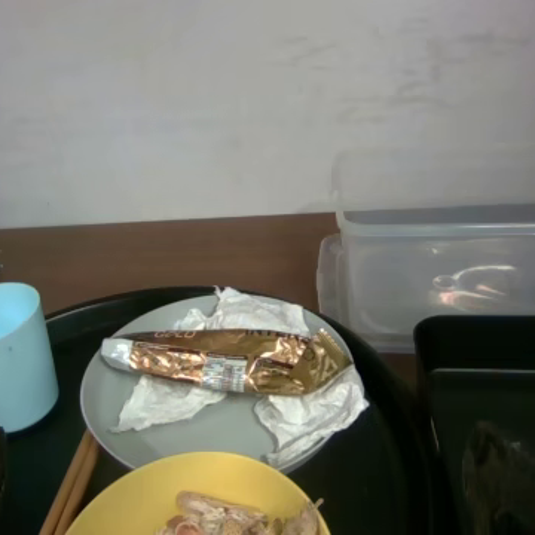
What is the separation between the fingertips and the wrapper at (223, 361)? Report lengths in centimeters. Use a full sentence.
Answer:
The Euclidean distance from the gripper fingertips to the wrapper at (223, 361) is 23.3 cm.
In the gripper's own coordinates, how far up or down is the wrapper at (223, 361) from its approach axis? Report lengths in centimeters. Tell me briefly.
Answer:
Shift 12.3 cm down.
